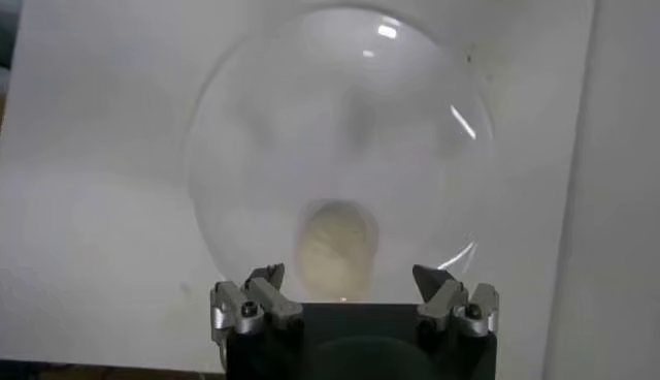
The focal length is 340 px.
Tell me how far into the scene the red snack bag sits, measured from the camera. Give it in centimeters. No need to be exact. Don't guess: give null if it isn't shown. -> null
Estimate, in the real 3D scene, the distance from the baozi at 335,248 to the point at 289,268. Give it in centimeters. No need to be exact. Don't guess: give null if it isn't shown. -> 5 centimetres
